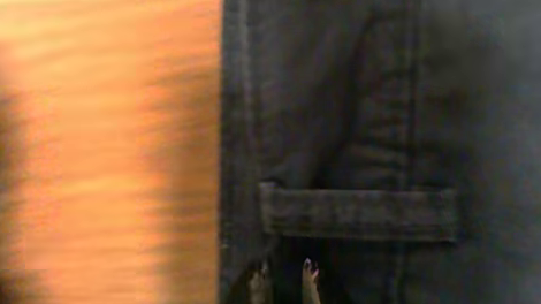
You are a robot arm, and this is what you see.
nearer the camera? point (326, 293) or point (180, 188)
Going with point (326, 293).
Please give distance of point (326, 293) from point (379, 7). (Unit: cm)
I get 7 centimeters.
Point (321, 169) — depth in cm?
Approximately 10 centimeters.
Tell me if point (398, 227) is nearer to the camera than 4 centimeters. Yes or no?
No.
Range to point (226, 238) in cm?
Roughly 10 centimeters from the viewpoint.
